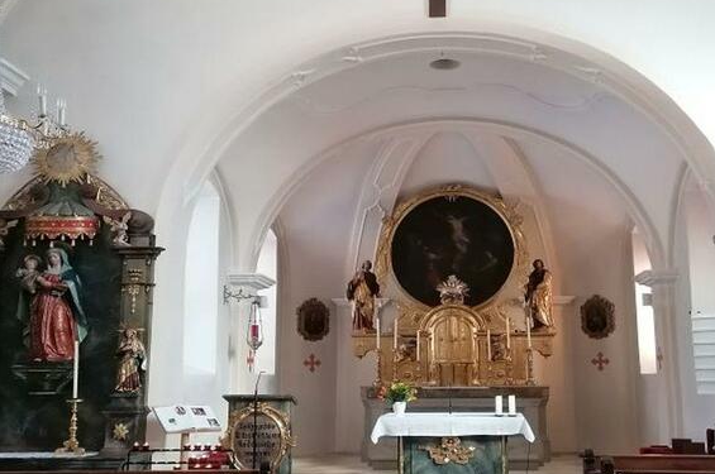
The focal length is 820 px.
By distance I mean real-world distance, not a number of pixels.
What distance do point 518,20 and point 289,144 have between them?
460 centimetres

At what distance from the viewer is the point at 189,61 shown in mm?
8096

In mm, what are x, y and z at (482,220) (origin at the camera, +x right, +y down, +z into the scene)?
(2298, -299, 14938)

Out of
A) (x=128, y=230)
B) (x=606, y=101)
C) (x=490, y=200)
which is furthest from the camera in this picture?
(x=490, y=200)

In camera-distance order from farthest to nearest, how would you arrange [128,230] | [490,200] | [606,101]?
[490,200] > [606,101] > [128,230]

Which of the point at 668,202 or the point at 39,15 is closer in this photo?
the point at 39,15

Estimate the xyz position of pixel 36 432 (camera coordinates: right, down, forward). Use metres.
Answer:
(-2.87, 1.76, 7.47)

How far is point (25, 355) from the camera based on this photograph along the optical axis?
759 centimetres

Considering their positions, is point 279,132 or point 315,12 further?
point 279,132

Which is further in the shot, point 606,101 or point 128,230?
point 606,101

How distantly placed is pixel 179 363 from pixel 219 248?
10.6ft

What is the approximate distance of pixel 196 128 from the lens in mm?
7936

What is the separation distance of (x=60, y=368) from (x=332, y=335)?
845cm

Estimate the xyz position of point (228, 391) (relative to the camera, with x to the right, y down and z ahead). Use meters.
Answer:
(-1.79, 2.15, 11.50)

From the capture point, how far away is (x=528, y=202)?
14.7 m

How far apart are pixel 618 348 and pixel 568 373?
3.24ft

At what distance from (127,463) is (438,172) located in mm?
9313

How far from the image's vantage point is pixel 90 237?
25.3 ft

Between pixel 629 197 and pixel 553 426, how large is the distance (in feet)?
16.4

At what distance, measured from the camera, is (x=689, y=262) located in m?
10.9

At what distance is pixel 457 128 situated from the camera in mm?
12385

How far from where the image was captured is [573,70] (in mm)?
8054

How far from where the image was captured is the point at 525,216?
1473 centimetres
